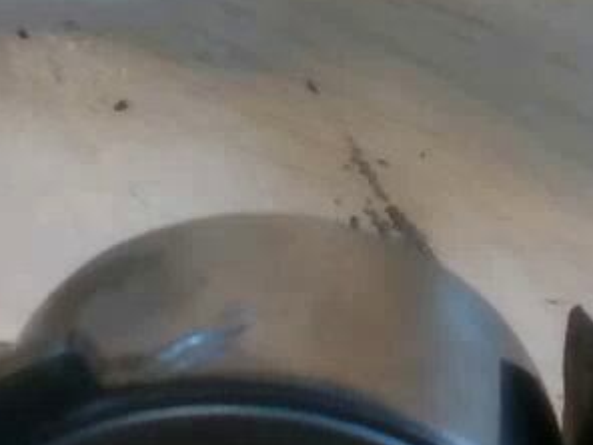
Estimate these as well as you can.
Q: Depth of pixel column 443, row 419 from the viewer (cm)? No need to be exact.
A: approximately 10cm
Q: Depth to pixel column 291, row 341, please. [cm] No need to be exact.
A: approximately 11cm
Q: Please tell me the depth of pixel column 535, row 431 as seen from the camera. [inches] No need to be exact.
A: approximately 5in
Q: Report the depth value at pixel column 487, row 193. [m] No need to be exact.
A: approximately 0.22m
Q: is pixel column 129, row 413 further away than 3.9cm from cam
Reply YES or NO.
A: YES
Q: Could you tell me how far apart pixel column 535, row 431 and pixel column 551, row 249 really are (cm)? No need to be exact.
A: approximately 11cm
